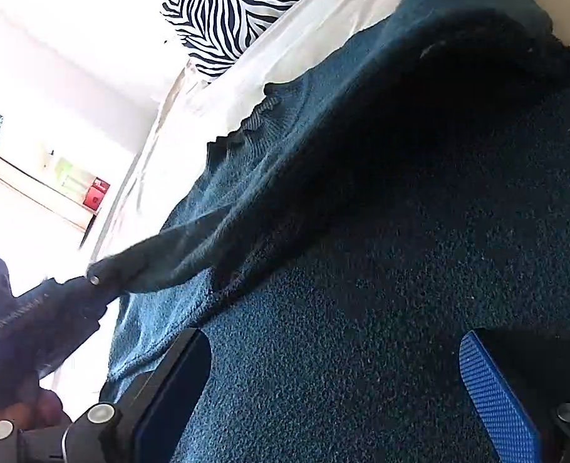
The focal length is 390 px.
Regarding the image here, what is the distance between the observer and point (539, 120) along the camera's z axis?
0.11m

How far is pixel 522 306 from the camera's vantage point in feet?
0.30

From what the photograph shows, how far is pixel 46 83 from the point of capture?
1918 millimetres

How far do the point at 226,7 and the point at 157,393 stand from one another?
0.83m

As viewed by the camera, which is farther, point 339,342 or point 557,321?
point 339,342

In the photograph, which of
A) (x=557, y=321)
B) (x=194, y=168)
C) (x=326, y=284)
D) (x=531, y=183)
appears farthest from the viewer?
(x=194, y=168)

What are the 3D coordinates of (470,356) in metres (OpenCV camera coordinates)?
(0.050, 0.035, 0.093)

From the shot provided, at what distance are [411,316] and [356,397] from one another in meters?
0.03

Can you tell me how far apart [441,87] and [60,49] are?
266.8 centimetres

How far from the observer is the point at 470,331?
9.7cm

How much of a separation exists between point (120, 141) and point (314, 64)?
6.991ft

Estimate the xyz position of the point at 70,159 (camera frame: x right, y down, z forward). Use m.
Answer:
(-1.421, -0.461, 2.230)

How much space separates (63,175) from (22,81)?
81.3 cm

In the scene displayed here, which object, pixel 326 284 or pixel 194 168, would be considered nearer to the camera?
pixel 326 284

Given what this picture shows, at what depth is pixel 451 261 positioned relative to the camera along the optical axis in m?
0.12

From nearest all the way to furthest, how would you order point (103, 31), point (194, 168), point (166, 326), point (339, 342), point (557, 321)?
point (557, 321)
point (339, 342)
point (166, 326)
point (194, 168)
point (103, 31)

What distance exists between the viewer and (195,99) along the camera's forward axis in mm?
842

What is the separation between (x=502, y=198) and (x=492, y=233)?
0.01 metres

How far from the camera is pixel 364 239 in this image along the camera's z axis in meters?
0.16

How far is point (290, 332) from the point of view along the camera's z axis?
169 millimetres

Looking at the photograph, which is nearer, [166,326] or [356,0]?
[166,326]

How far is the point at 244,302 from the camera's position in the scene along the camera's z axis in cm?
21.4

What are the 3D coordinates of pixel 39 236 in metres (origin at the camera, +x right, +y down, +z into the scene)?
(-1.865, 0.038, 2.490)
